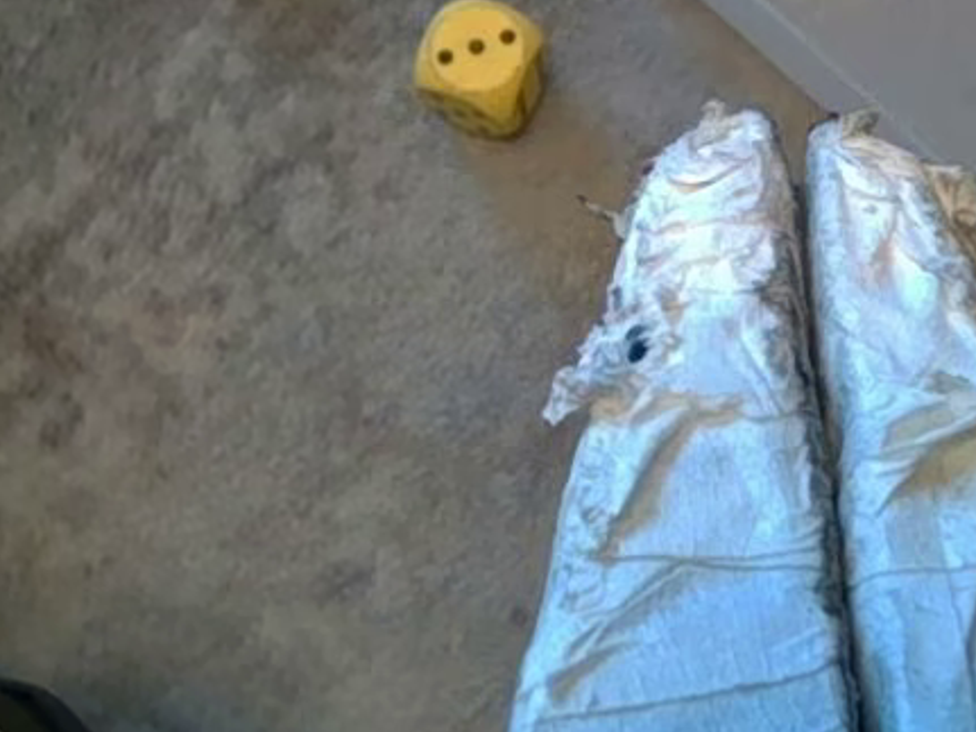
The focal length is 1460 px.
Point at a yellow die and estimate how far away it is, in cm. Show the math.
Position in the image: (481, 62)
Edges: (422, 35), (541, 94)
Size in the image = sqrt((541 - 422)^2 + (94 - 35)^2) = 133 px
Physical size ≈ 6.2 cm
Depth = focal length * physical size / size in the image = 1460 * 6.2 / 133 = 68.1 cm
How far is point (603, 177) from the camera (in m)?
0.71
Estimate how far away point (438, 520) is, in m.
0.67
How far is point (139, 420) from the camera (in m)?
0.68
